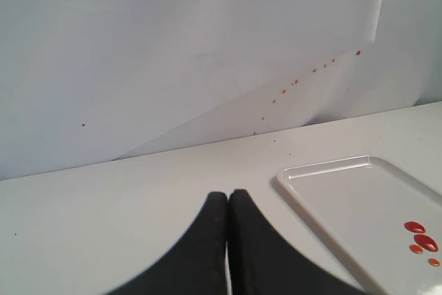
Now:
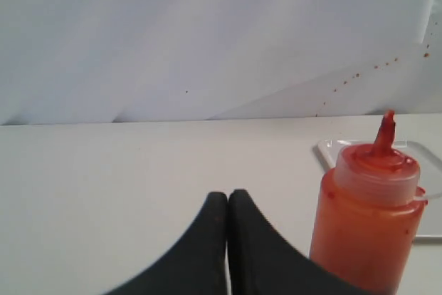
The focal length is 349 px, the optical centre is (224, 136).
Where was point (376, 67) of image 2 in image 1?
[314, 70]
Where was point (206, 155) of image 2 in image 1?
[133, 224]
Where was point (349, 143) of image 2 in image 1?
[309, 168]
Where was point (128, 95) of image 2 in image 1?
out of view
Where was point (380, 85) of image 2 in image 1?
[318, 90]
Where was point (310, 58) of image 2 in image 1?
[247, 64]
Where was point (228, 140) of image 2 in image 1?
[158, 189]
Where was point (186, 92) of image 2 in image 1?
[85, 125]
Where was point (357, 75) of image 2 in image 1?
[296, 81]
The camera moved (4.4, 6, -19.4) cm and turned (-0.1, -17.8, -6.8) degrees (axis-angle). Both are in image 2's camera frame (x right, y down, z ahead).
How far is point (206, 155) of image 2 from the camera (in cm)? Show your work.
Same point in image 1: (133, 224)
Lens distortion: small
Without the rotation = (133, 224) rotated by (0.1, 17.8, 6.8) degrees = (234, 216)
Shift in y = 216 - 155 = 61 px
Pixels from centre = 216 - 136 = 80 px
Depth = (focal length × move down - pixels from centre × move ahead) / shift = (349 × 6 - 80 × (-19.4)) / 61 = (2094 - (-1552)) / 61 = 3646 / 61 = 59.8 cm
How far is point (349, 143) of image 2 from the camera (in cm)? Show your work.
Same point in image 1: (309, 168)
Lens distortion: small
Without the rotation = (309, 168) rotated by (0.1, 17.8, 6.8) degrees = (432, 190)
Shift in x = 432 - 349 = 83 px
Pixels from centre = 432 - 224 = 208 px
Depth = (focal length × move right - pixels from centre × move ahead) / shift = (349 × 4.4 - 208 × (-19.4)) / 83 = (1535.6 - (-4035.2)) / 83 = 5570.8 / 83 = 67.1 cm
